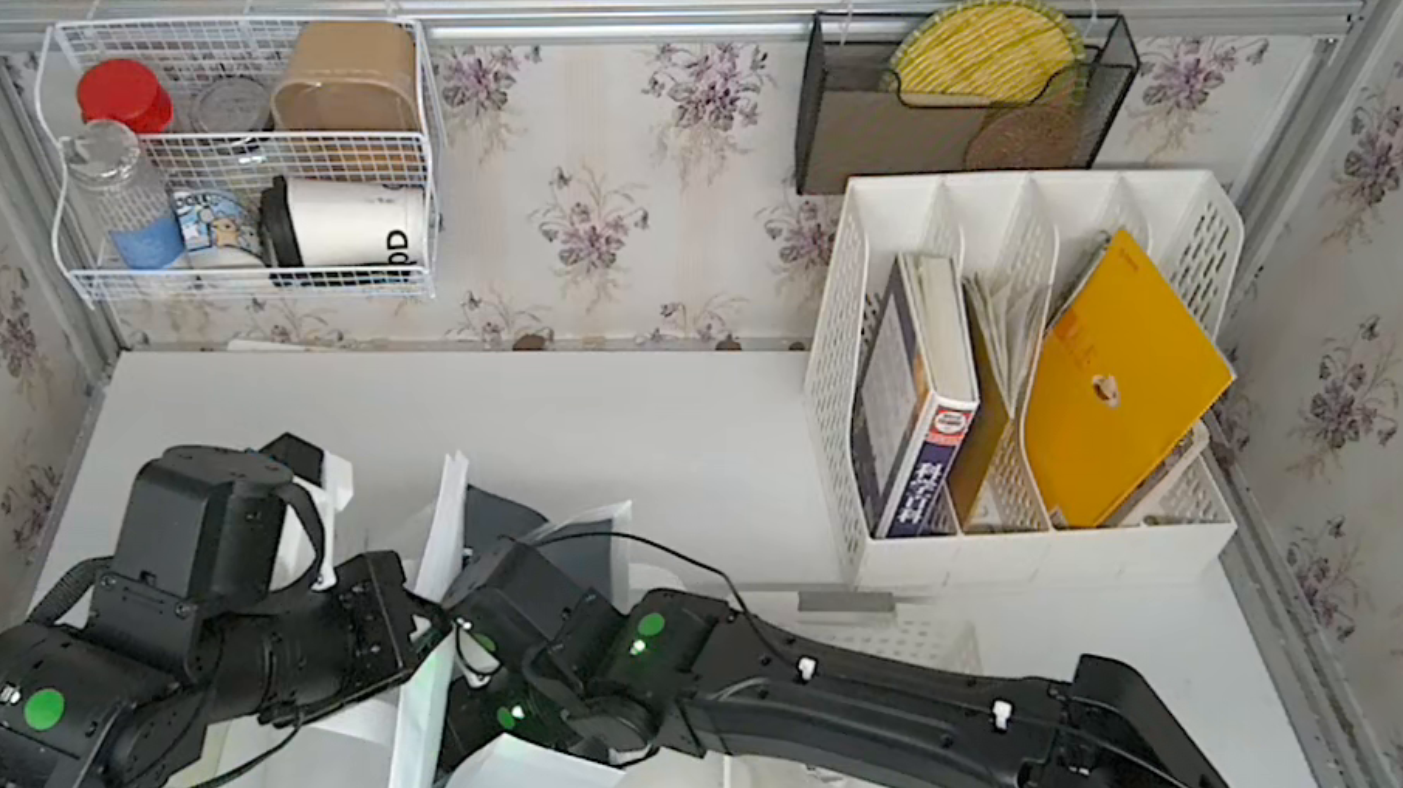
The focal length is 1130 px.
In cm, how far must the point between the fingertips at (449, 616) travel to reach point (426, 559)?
3.7
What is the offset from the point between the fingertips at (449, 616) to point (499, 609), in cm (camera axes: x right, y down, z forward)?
3.3, -0.9, -3.4
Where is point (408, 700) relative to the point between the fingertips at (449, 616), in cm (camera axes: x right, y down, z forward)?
-1.5, 3.7, -5.4
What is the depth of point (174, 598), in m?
0.467
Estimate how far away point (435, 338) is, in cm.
125.8
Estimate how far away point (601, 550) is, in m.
0.841
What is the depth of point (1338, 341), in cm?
105.5
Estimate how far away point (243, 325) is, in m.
1.245
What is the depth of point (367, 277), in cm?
96.3
